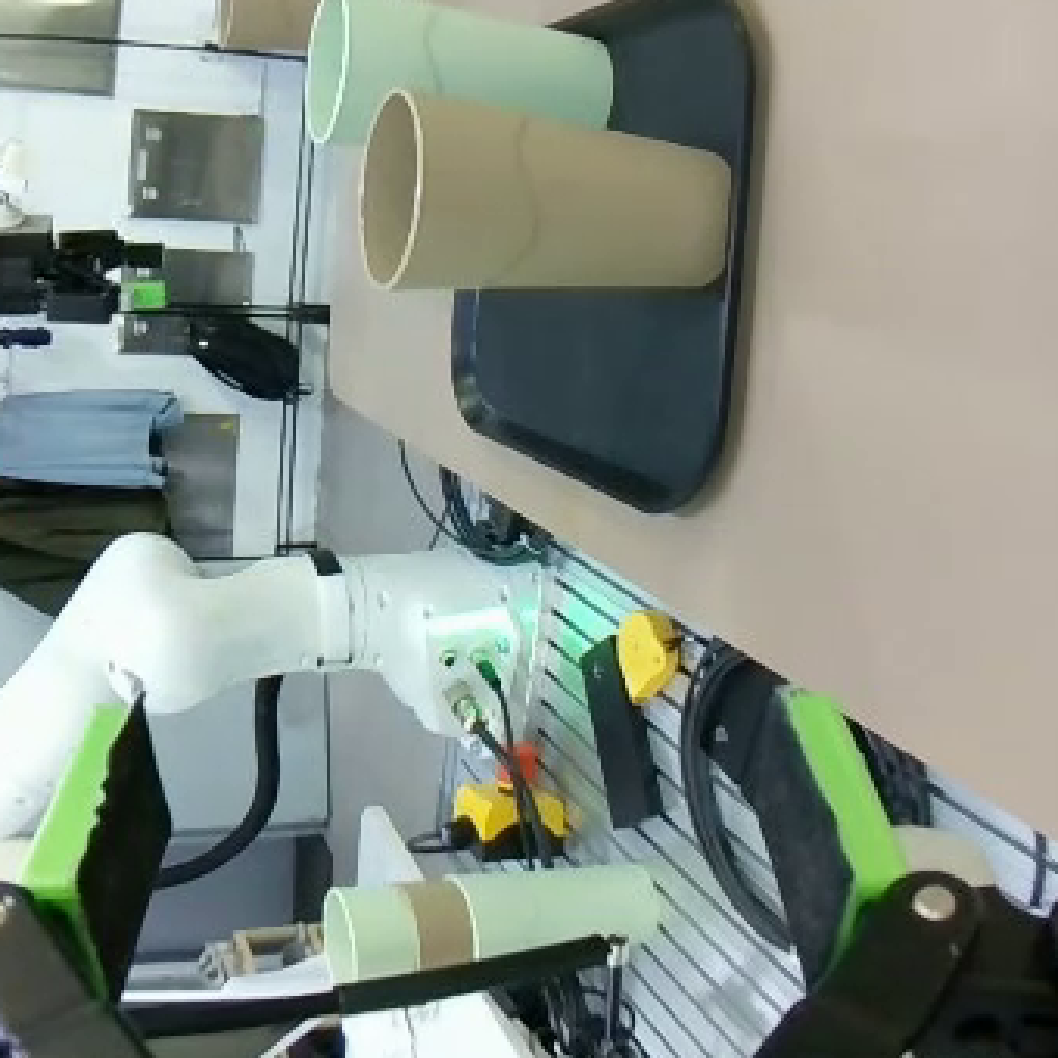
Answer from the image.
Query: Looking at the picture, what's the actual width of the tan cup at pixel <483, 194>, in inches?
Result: Approximately 2.8 in.
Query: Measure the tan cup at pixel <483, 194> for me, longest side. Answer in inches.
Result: close to 6.6 in
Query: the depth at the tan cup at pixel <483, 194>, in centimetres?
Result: Somewhere near 44.0 cm.
